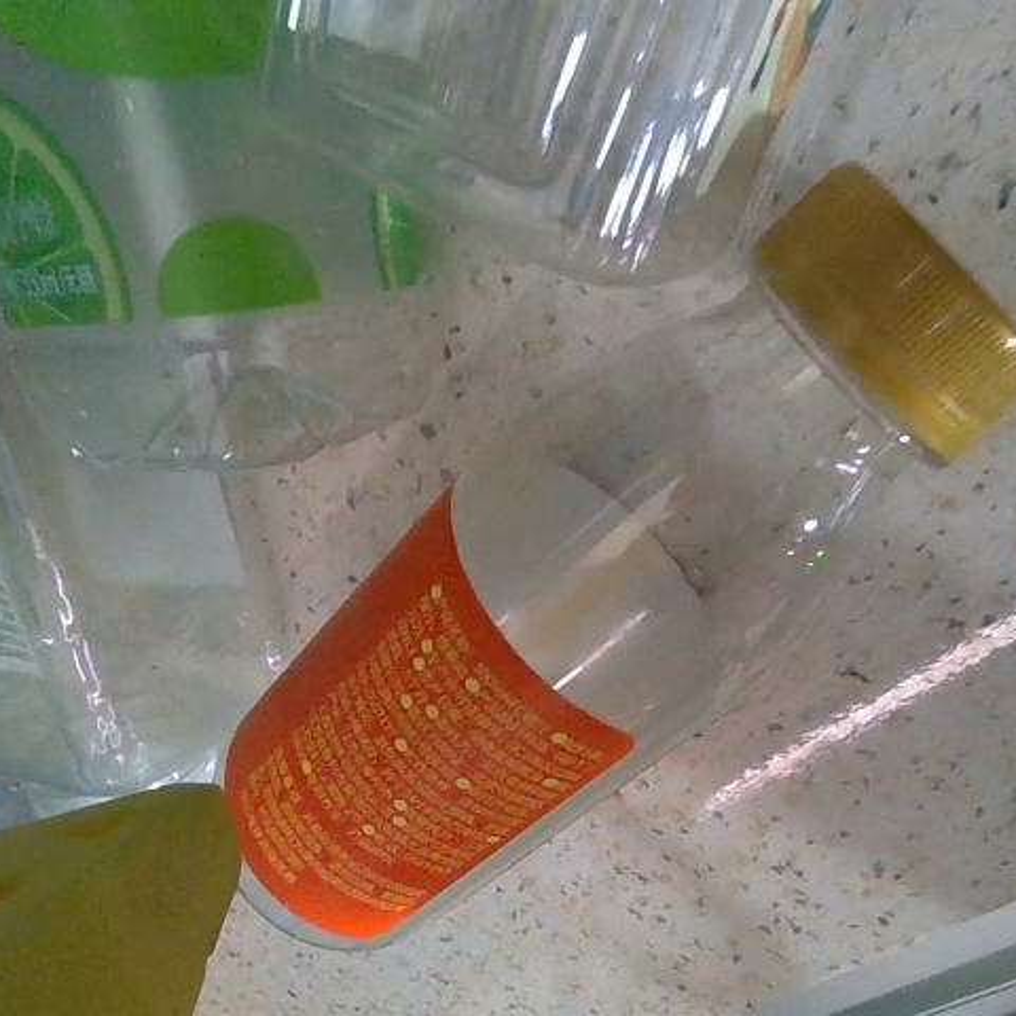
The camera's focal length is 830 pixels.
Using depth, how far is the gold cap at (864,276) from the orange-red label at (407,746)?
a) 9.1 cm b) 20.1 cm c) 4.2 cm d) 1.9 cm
a
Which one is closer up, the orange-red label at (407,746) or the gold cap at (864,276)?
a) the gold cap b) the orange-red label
a
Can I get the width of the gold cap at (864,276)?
1.7 cm
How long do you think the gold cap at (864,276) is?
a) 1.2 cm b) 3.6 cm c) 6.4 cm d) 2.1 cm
b
